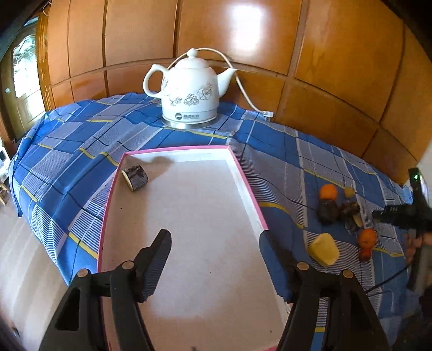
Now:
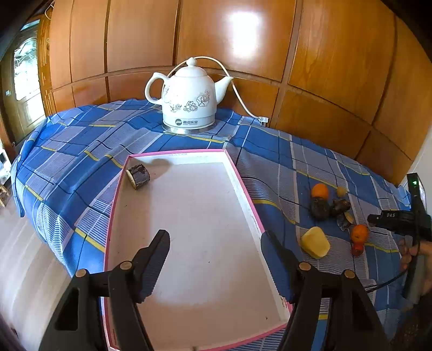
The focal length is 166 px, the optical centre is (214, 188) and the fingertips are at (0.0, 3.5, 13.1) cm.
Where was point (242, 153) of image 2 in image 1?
[246, 150]
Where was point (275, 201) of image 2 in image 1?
[282, 203]
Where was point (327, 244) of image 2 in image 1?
[336, 251]
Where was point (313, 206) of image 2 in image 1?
[322, 209]
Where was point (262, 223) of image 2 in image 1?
[268, 227]
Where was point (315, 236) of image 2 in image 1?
[324, 243]
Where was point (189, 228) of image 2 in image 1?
[190, 232]
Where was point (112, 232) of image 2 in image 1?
[106, 237]
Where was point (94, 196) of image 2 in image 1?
[88, 198]
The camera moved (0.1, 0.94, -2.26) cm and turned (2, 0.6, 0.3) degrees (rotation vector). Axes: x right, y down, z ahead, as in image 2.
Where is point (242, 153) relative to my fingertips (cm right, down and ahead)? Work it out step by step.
Match in image 1: (246, 150)
Lens distortion: small
Without the rotation = (246, 150) rotated by (-2, -0.6, -0.3) degrees = (244, 156)
Parallax in y = 156 − 153 = 3 px, too small to triangulate
Depth by eye ≈ 34.0 cm
Right of the camera = (x − centre x) × depth ÷ focal length = (242 − 214) × 34.0 ÷ 166 = 5.7 cm
Down from the camera = (y − centre y) × depth ÷ focal length = (153 − 188) × 34.0 ÷ 166 = -7.2 cm
Offset = (right, down, depth) − fingertips = (5.7, -7.2, 34.0) − (0.0, 3.5, 13.1) = (5.7, -10.7, 20.9) cm
Between the fingers? no
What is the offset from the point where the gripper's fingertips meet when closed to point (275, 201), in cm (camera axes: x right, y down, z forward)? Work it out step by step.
Match in image 1: (282, 203)
Lens distortion: small
Without the rotation = (282, 203) rotated by (-2, -0.6, -0.3) degrees = (280, 208)
Parallax in y = 208 − 201 = 7 px, too small to triangulate
Depth by eye ≈ 25.7 cm
Right of the camera ≈ 9.9 cm
Down from the camera ≈ 2.2 cm
Offset = (right, down, depth) − fingertips = (9.9, 2.2, 25.7) − (0.0, 3.5, 13.1) = (9.9, -1.3, 12.6) cm
Between the fingers? no
